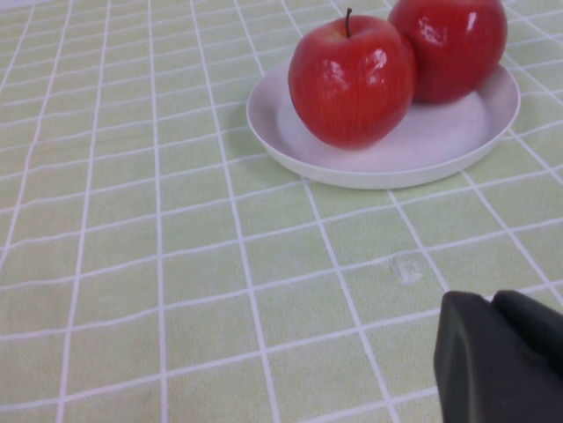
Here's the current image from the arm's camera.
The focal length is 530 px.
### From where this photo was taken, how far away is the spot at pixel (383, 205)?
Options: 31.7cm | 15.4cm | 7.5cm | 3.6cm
31.7cm

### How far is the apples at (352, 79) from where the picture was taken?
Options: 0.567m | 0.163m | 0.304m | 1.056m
0.304m

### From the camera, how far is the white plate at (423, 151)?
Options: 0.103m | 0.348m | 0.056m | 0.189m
0.348m

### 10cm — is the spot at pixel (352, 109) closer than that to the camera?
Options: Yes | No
No

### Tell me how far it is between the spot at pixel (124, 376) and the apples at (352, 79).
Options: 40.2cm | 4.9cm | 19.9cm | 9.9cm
19.9cm

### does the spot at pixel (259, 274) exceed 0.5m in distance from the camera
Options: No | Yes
No

